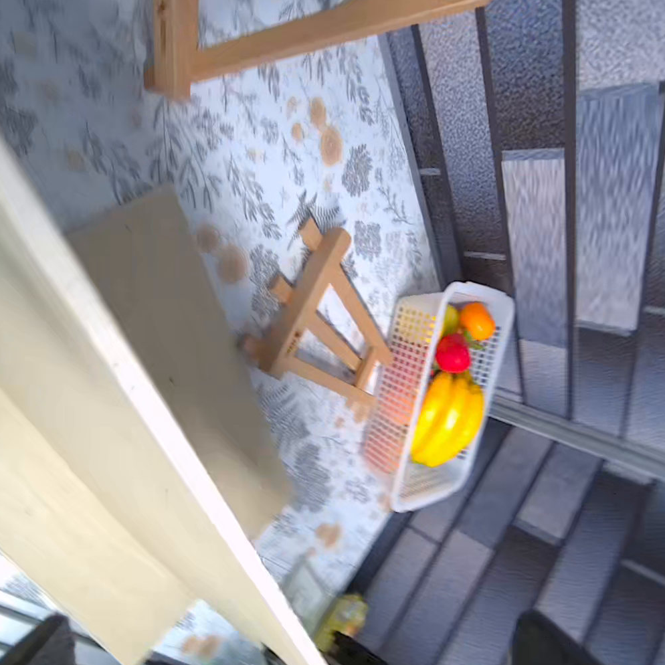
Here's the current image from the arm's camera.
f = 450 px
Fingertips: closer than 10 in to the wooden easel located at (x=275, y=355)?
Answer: No
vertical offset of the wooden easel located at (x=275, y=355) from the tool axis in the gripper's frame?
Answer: 5.2 in down
